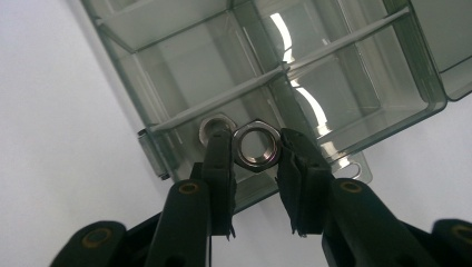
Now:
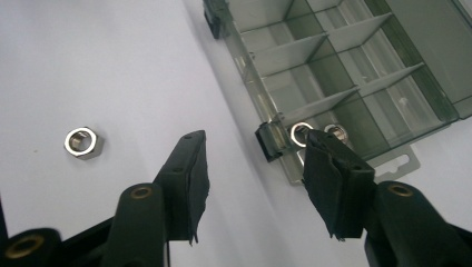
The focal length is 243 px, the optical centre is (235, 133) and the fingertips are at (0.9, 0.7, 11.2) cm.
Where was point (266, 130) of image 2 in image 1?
[147, 141]
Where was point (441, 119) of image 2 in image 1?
[425, 100]
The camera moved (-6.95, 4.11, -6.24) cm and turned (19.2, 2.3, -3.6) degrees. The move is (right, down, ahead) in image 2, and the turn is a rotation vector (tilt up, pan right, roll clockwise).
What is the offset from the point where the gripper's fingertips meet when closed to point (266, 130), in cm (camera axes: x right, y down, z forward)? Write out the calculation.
Same point in image 1: (147, 141)
Lens distortion: small
Without the rotation = (147, 141) rotated by (-19.2, -2.3, 3.6) degrees = (126, 221)
Disparity in x = 126 - 266 = -140 px
Pixels from centre = 126 - 235 = -109 px
Depth = (focal length · move right - pixels from centre · move ahead) / disparity = (243 · (-6.95) - (-109) · (-6.24)) / (-140) = (-1688.85 - 680.16) / (-140) = -2369.01 / (-140) = 16.9 cm
Right of the camera = (x - centre x) · depth / focal length = (266 - 235) · 16.9 / 243 = 2.2 cm
Down from the camera = (y - centre y) · depth / focal length = (130 - 133) · 16.9 / 243 = -0.2 cm
From the fingertips = (right, down, depth) - fingertips = (2.2, -0.2, 16.9) - (0.9, 0.7, 11.2) = (1.3, -0.9, 5.7) cm
Between the fingers? no
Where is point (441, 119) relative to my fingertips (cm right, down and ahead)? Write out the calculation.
Same point in image 1: (425, 100)
Lens distortion: small
Without the rotation = (425, 100) rotated by (-19.2, -2.3, 3.6) degrees = (412, 194)
Disparity in y = 194 - 119 = 75 px
Pixels from centre = 194 - 133 = 61 px
Depth = (focal length · move down - pixels from centre · move ahead) / disparity = (243 · 4.11 - 61 · (-6.24)) / 75 = (998.73 - (-380.64)) / 75 = 1379.37 / 75 = 18.4 cm
Right of the camera ≈ 15.8 cm
Down from the camera ≈ -1.1 cm
From the fingertips = (right, down, depth) - fingertips = (15.8, -1.1, 18.4) - (0.9, 0.7, 11.2) = (14.9, -1.8, 7.2) cm
Between the fingers? no
